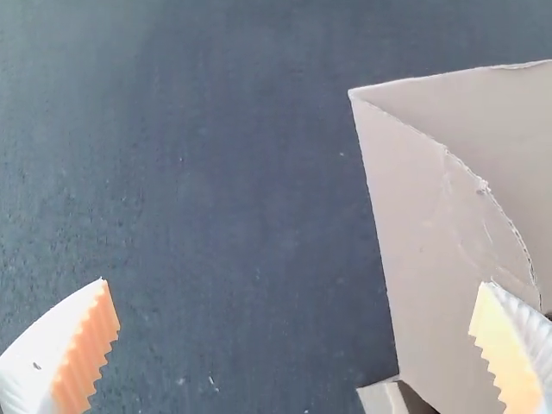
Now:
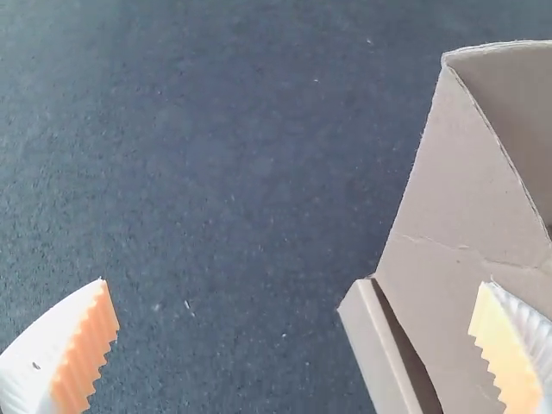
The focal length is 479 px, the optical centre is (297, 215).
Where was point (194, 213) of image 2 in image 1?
[218, 290]
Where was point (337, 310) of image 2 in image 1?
[358, 390]
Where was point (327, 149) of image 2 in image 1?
[350, 229]
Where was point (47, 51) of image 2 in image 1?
[61, 103]
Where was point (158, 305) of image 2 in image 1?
[182, 379]
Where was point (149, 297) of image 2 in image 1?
[173, 372]
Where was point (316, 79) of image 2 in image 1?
[342, 153]
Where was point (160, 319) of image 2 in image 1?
[185, 393]
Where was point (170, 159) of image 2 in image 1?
[193, 233]
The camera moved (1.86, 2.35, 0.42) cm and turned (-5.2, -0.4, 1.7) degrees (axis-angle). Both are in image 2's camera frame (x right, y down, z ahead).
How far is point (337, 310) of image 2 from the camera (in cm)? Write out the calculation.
Same point in image 1: (358, 390)
Lens distortion: too large to triangulate
Estimated depth ≈ 27.8 cm
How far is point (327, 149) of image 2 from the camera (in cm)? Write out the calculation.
Same point in image 1: (350, 229)
Lens distortion: small
Corrected for the turn = (350, 229) rotated by (5.2, 0.4, -1.7) degrees = (353, 184)
Disparity in y = 184 - 149 = 35 px
Pixels from centre = 184 - 215 = -31 px
Depth = (focal length × move down - pixels from centre × move ahead) / disparity = (479 × 2.35 - (-31) × 0.42) / 35 = (1125.65 - (-13.02)) / 35 = 1138.67 / 35 = 32.5 cm
